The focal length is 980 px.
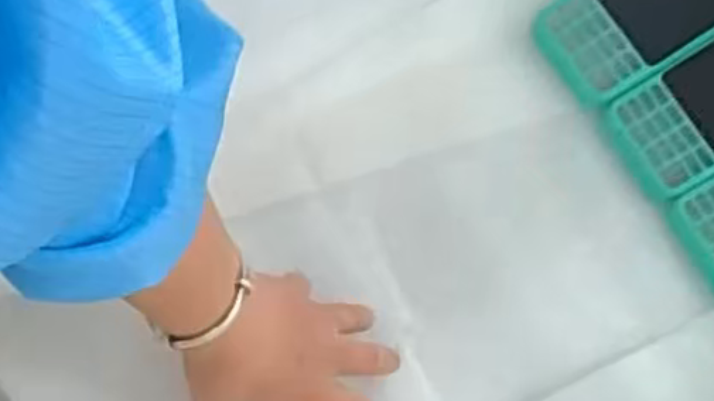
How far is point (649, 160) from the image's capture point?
0.65 metres

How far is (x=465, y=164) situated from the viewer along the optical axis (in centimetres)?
63.9

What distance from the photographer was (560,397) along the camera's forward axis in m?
0.61

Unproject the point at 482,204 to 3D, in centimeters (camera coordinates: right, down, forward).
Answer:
(7.8, 0.3, 63.5)

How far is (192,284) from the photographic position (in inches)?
17.22

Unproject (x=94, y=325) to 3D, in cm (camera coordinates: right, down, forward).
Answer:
(-15.7, 7.5, 57.2)

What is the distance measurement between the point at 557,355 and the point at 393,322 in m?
0.10

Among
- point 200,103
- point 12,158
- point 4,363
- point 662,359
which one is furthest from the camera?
point 662,359

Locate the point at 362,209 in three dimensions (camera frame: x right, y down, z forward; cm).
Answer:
(0.3, 0.6, 62.5)

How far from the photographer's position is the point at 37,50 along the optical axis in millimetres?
241

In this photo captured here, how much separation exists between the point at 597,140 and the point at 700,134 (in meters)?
0.06

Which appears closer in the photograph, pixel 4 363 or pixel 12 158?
pixel 12 158

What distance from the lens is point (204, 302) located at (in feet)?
1.45

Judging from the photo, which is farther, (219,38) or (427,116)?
(427,116)

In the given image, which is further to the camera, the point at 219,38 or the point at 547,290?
the point at 547,290

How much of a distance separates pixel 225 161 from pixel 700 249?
11.71 inches

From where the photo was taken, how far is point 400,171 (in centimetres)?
63.4

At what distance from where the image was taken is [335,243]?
0.62 meters

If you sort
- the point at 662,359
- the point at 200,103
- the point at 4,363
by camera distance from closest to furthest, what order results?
the point at 200,103 < the point at 4,363 < the point at 662,359

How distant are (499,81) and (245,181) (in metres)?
0.18

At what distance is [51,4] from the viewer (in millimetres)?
238

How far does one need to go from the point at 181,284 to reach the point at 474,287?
0.24m

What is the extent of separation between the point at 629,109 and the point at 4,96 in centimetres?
48.5
